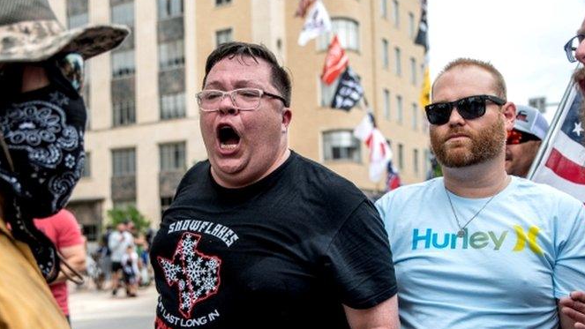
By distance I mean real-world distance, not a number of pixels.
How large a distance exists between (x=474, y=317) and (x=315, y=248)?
27.4 inches

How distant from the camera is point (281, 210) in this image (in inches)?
94.7

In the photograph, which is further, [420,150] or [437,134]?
[420,150]

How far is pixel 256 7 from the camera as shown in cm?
3346

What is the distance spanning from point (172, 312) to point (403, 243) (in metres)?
0.99

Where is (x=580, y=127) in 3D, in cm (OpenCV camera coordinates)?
(156, -20, 356)

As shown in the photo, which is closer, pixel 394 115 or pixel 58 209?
pixel 58 209

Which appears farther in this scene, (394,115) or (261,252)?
(394,115)

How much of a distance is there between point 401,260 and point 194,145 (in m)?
31.4

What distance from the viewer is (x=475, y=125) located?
2.75m

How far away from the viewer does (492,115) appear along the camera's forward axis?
9.12 feet

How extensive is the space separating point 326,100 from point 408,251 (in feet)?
105

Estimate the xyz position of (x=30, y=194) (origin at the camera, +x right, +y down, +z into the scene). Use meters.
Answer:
(-0.69, 0.08, 1.65)

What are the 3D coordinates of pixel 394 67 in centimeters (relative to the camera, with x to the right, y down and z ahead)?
(643, -611, 4098)

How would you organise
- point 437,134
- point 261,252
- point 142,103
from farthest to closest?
point 142,103, point 437,134, point 261,252

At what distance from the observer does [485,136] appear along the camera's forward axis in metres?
2.73

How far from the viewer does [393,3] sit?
137 ft

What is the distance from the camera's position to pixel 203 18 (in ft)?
113

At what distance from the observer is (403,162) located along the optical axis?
4157 centimetres

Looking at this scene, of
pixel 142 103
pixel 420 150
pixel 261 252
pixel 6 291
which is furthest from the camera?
pixel 420 150

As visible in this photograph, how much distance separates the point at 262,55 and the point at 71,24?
37.4m

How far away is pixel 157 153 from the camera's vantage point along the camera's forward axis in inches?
1371

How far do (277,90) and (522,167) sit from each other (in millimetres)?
2147
